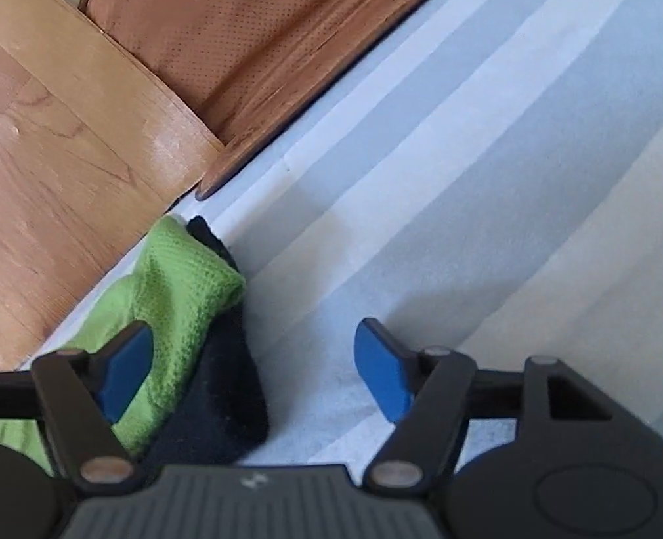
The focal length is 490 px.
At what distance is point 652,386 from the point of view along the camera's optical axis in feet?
0.311

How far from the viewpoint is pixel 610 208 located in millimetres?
134

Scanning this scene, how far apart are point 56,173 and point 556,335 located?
0.531 m

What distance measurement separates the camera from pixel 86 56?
0.440m

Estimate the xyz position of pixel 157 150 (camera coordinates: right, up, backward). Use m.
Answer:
(-0.191, 0.130, -0.502)

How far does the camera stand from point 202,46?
469mm

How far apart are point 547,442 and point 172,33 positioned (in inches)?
20.34

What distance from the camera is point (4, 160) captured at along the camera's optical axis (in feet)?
1.496

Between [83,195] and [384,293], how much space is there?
446 millimetres

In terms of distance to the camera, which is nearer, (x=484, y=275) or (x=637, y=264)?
(x=637, y=264)

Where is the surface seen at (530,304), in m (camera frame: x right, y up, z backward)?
(0.059, -0.011, -0.136)

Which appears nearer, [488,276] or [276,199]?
[488,276]

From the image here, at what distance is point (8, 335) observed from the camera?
54.1cm

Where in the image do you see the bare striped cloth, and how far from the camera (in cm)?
[557,185], 15.5 cm

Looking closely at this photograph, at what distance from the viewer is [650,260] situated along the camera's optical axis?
0.114 m

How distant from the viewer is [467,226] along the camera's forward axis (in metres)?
0.175

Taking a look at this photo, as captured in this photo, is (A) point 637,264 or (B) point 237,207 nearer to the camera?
(A) point 637,264

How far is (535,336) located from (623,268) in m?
0.032
